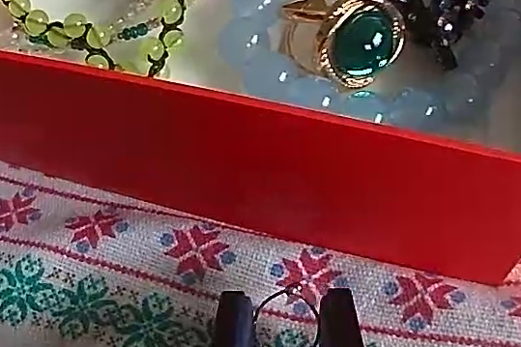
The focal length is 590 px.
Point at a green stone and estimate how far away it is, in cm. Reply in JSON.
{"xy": [362, 44], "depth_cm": 12.6}
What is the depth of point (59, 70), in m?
0.111
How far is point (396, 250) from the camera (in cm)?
13.6
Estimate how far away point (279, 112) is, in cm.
10.3
